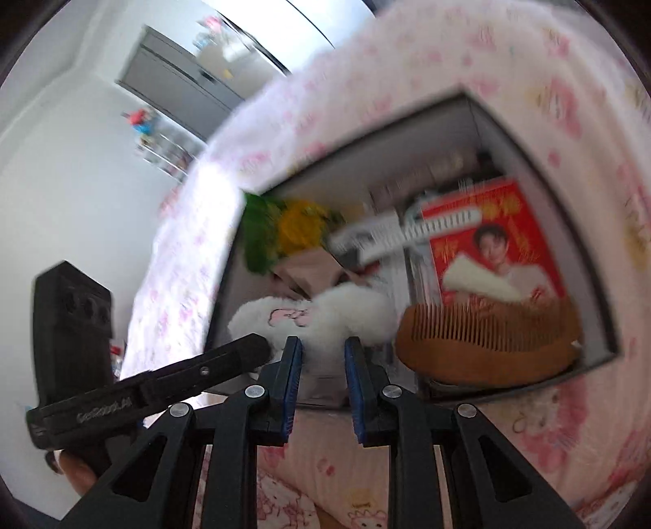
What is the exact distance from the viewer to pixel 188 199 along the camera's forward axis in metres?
0.927

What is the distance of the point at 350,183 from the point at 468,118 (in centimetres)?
15.2

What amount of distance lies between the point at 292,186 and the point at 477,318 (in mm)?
238

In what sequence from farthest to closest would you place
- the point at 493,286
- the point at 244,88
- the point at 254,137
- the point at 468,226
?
the point at 244,88 → the point at 254,137 → the point at 468,226 → the point at 493,286

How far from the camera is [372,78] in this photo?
432 mm

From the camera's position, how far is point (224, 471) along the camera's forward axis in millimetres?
43

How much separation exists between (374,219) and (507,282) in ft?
0.497

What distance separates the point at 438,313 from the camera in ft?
0.487

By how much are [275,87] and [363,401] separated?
1.166 m

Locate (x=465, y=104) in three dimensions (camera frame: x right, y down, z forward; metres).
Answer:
(0.135, -0.164, 0.166)

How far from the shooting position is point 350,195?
0.288 m

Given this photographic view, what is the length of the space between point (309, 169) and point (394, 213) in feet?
0.343

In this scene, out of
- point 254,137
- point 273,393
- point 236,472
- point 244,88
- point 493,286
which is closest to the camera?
point 236,472

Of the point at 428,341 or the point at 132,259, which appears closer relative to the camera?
the point at 428,341

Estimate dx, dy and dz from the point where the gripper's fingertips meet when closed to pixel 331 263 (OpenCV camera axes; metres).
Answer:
(0.007, -0.049, 0.096)

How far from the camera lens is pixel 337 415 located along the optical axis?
0.754ft

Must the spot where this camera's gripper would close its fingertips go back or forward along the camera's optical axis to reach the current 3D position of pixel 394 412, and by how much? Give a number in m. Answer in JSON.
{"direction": "back", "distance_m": 0.059}

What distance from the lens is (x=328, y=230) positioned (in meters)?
0.278

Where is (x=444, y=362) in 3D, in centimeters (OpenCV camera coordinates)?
(7.3, 5.1, 13.2)

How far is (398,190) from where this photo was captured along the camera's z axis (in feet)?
0.797

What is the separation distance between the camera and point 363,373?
0.295 feet

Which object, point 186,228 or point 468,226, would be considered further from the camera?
point 186,228

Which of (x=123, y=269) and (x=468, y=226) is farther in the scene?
(x=123, y=269)

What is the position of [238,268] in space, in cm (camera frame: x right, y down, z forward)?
(-9.8, -1.1, 28.2)

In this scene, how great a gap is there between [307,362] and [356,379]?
4.4 cm

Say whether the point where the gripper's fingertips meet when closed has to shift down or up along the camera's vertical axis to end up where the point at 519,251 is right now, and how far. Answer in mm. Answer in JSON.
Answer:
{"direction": "up", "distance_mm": 54}

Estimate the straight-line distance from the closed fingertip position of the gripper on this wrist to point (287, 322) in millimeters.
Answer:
27
